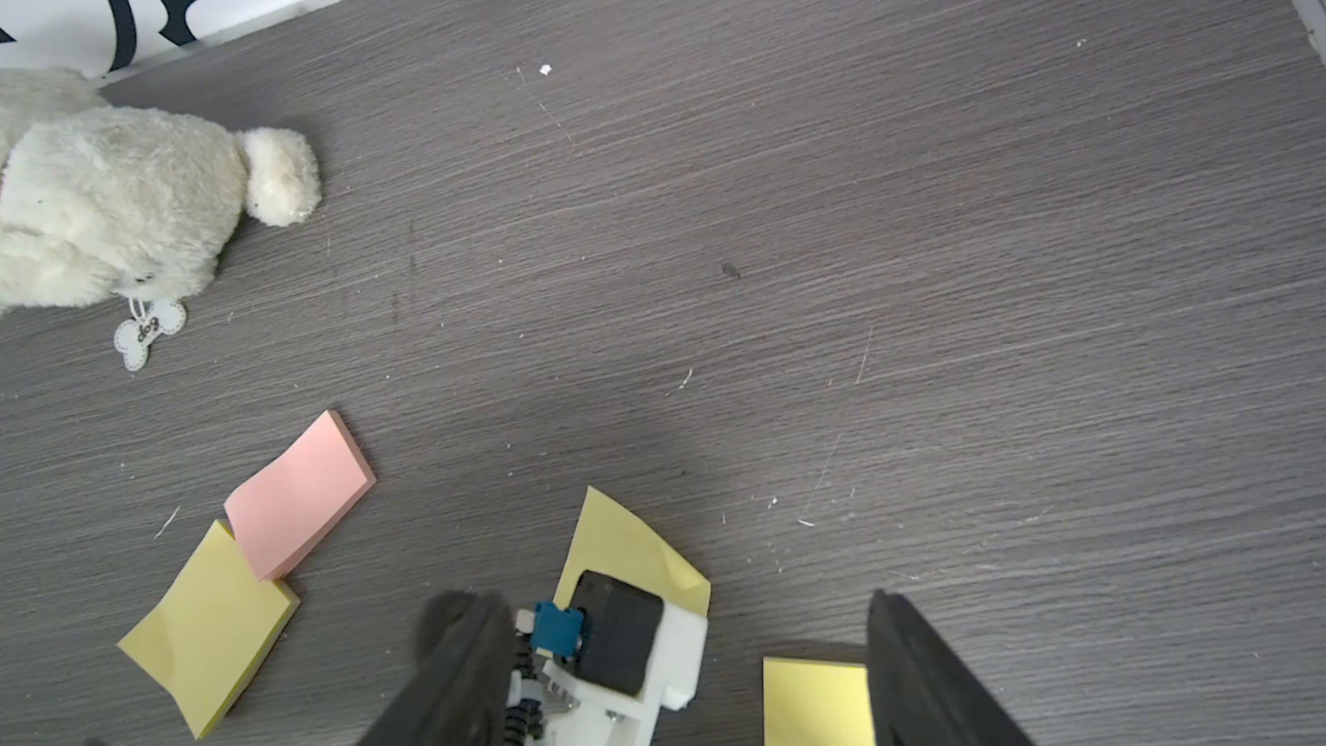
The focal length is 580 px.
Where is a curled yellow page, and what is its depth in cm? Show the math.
Position in the image: (623, 544)
Opposite edges: (570, 545), (710, 588)
Span in the image = sqrt((710 - 570)**2 + (588 - 545)**2) = 146 px
Real span ~ 7.4 cm
Distance = focal length * real span / span in the image = 580 * 7.4 / 146 = 29.4 cm
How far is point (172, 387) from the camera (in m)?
0.39
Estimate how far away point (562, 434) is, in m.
0.32
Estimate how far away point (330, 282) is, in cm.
37.9
